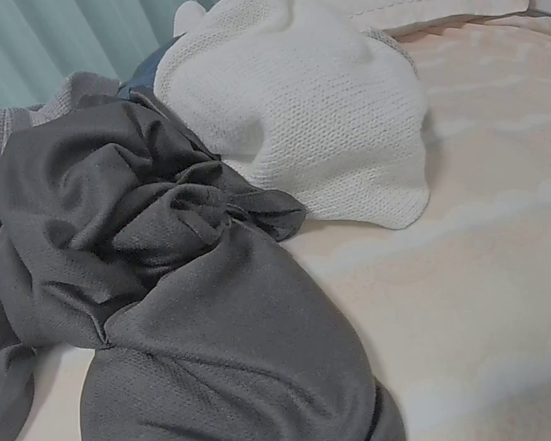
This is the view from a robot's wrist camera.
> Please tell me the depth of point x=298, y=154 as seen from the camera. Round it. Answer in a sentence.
In this image, the depth of point x=298, y=154 is roughly 15 cm.
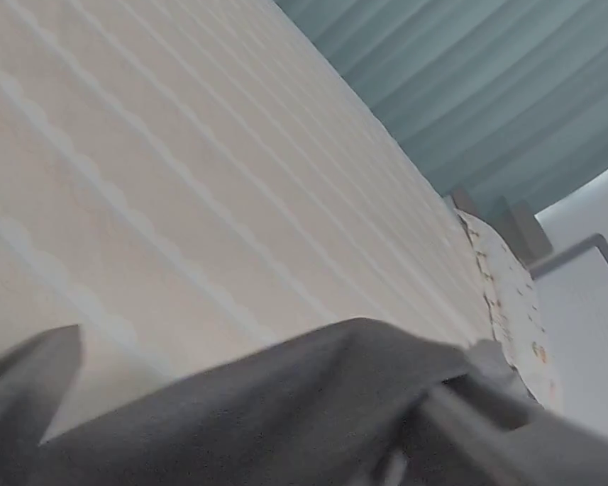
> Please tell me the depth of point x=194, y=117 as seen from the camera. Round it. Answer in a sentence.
In this image, the depth of point x=194, y=117 is roughly 36 cm.
